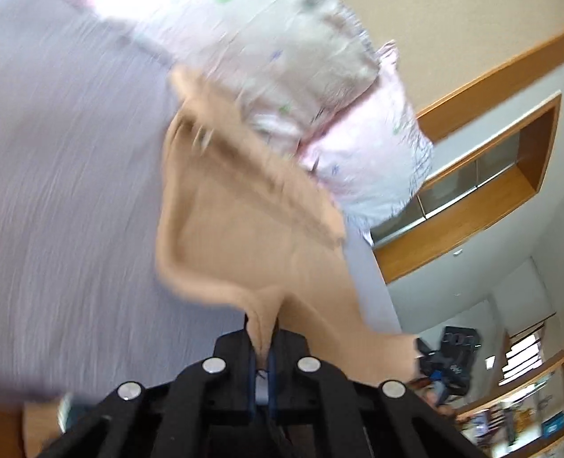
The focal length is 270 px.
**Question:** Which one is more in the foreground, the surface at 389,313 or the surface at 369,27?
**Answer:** the surface at 369,27

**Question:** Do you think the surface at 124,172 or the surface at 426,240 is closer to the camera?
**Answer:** the surface at 124,172

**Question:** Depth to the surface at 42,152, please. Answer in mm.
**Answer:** 123 mm

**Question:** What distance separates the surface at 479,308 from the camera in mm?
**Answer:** 3624 mm

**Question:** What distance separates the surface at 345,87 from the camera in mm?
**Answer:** 513 mm

